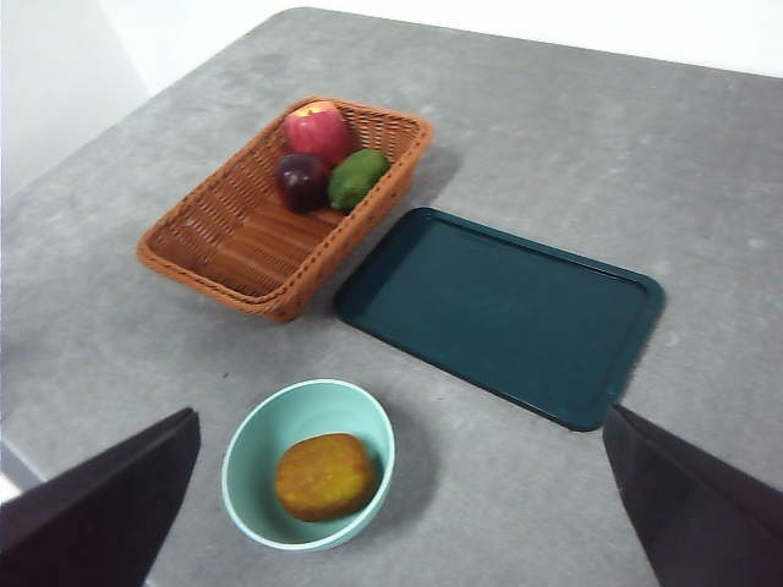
For the hand to aim right at the yellowish fruit, up or down according to its camera? -> down
In the photo, does the bowl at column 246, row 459 appear to the left of the hand? -> yep
Depth reading at the bowl? -> around 40.4 centimetres
Please tell me the depth of the plate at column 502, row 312 as seen from the camera. -> around 49.2 centimetres
remaining TCP advance to the yellowish fruit? -> around 20.5 centimetres
